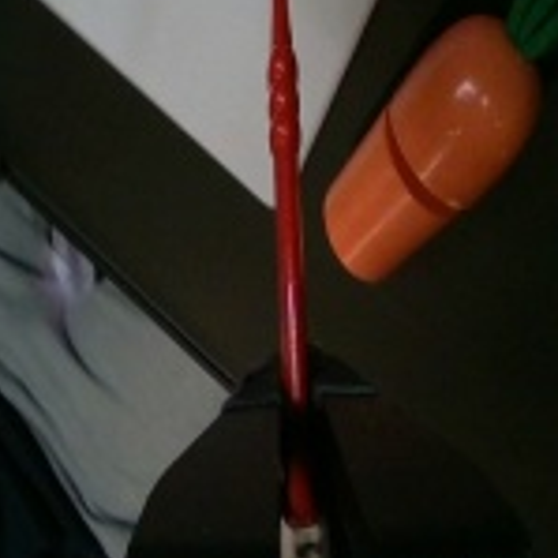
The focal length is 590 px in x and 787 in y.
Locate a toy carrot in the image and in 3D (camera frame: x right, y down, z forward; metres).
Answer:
(417, 136), at (0.043, -0.033, 0.183)

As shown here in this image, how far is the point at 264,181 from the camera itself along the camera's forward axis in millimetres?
256

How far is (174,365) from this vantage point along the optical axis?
45.9 centimetres

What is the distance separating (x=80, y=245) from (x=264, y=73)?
16.8 cm

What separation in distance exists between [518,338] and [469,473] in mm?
161

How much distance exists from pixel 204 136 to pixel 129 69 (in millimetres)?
41

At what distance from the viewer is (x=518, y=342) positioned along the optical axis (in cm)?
23.2

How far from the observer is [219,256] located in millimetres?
293

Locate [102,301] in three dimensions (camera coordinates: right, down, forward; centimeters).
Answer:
(-13.9, 1.3, 46.0)

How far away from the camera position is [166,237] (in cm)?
30.6

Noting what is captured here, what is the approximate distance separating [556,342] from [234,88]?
0.479ft

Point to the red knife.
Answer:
(275, 99)

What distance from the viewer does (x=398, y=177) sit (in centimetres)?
19.0

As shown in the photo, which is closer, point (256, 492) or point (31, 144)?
point (256, 492)

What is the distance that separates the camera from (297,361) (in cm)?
11.3

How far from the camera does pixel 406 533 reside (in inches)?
2.92

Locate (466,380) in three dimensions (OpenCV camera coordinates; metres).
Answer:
(0.081, 0.033, 0.253)

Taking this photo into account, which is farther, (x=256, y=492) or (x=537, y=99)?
(x=537, y=99)

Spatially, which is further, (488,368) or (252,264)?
(252,264)
